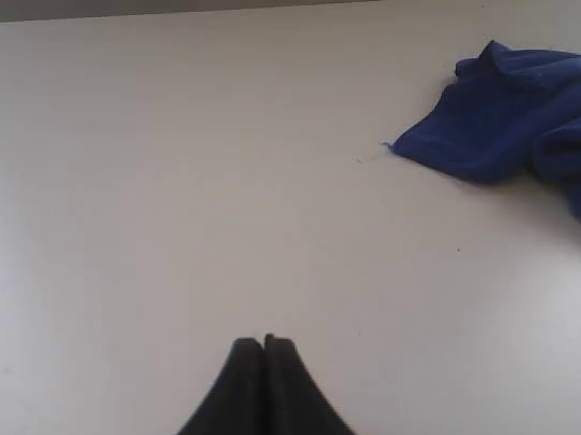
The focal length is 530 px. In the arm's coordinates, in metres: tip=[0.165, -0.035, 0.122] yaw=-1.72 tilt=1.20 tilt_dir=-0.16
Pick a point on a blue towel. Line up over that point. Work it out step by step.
Blue towel: pixel (516, 120)
Where the gripper would land: below the picture
Offset right in the picture ≈ 0.197 m
Offset up in the picture ≈ 0.289 m
Picture right, in the arm's axes = (cos(yaw), sin(yaw)) = (cos(-1.72), sin(-1.72)) = (-0.149, -0.989)
Picture up, in the arm's axes = (-sin(yaw), cos(yaw)) = (0.989, -0.149)
Move = offset right × picture right + offset up × picture up = 0.197 × (-0.149, -0.989) + 0.289 × (0.989, -0.149) = (0.256, -0.238) m
Target = tip + move = (0.165, -0.035) + (0.256, -0.238) = (0.421, -0.273) m
Length of the move = √(0.256² + (-0.238)²) = 0.350 m
Lined up before the move (within 0.02 m)? 0.350 ≥ 0.02, so no
